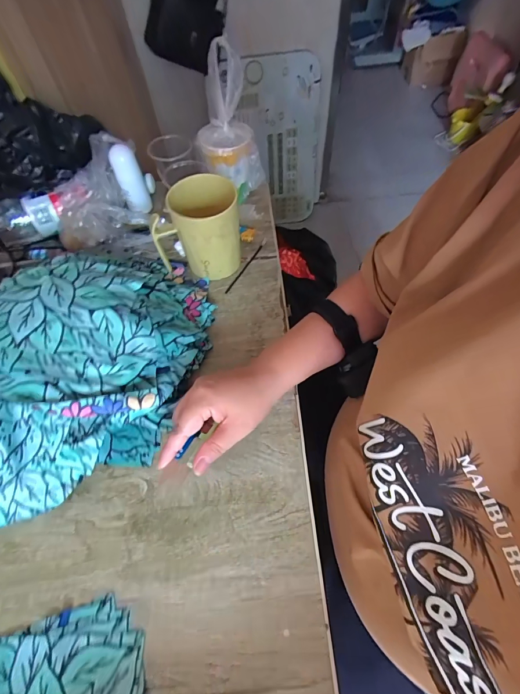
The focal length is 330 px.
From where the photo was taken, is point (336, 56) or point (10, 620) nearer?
point (10, 620)

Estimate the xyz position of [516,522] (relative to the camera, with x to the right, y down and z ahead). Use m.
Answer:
(0.136, 0.093, 0.177)

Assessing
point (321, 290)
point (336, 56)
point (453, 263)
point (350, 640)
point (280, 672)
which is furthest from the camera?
point (336, 56)

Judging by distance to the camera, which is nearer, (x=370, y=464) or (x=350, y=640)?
(x=370, y=464)

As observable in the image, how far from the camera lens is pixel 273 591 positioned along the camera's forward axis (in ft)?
0.937

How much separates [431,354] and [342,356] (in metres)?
0.147

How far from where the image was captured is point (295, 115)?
4.145ft

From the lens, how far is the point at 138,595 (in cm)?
28.7

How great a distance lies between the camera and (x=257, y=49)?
123.8 cm

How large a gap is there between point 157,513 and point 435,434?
0.258m

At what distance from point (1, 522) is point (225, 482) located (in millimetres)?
210

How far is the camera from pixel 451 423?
204 millimetres

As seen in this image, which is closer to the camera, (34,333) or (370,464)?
(370,464)

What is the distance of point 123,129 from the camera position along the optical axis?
0.832 meters

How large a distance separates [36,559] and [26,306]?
234 millimetres

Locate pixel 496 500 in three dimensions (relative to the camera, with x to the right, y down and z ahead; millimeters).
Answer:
(133, 86, 187)

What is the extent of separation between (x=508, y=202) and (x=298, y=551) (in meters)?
0.310

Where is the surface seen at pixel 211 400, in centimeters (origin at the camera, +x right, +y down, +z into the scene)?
(-4.4, 4.8, 30.0)

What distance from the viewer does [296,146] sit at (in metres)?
1.325

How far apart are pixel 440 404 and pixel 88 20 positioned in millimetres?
864

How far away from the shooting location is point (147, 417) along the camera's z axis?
34.9 centimetres

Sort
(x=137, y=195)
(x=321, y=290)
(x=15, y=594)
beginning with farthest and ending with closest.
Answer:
(x=321, y=290) → (x=137, y=195) → (x=15, y=594)

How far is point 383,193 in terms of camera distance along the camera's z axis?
1.596 m
